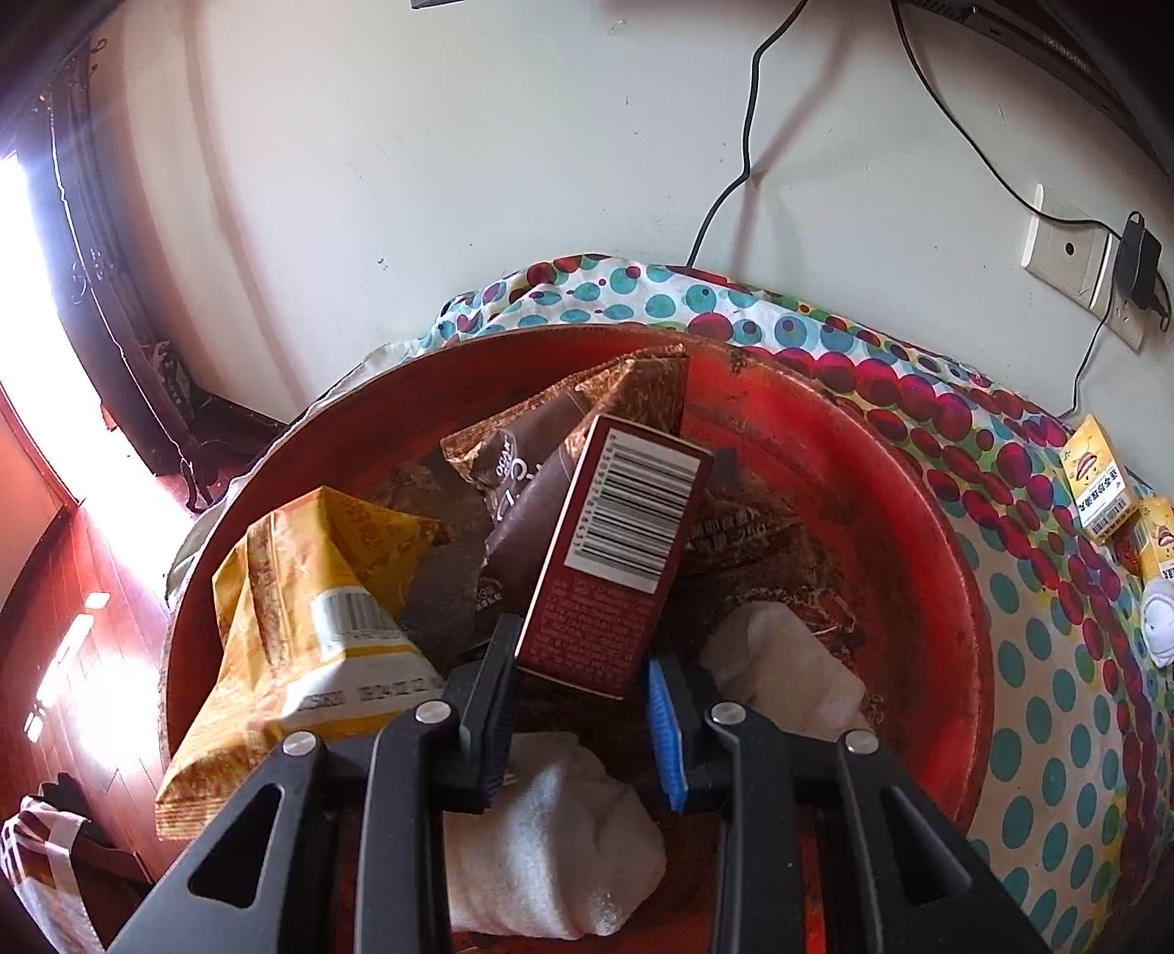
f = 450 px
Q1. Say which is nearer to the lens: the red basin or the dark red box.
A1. The dark red box.

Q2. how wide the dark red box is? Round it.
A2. 3 centimetres.

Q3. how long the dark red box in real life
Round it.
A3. 6 centimetres.

